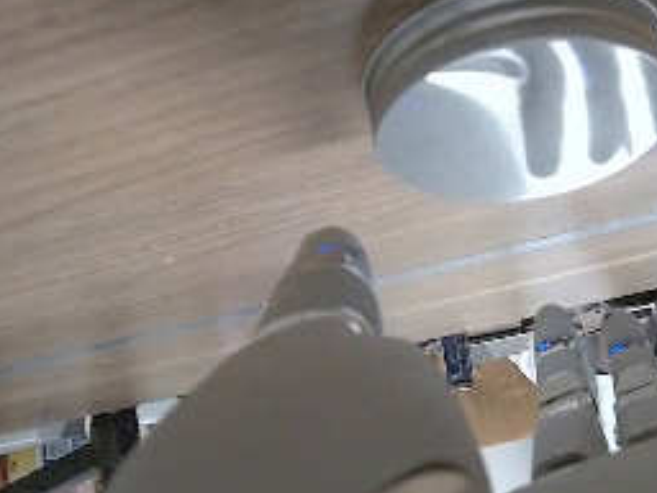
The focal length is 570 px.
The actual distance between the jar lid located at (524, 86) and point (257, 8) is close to 6 centimeters.
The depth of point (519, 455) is 215 centimeters.
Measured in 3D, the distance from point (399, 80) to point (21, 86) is 8 centimeters.
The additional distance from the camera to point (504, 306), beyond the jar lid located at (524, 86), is 35 centimeters.
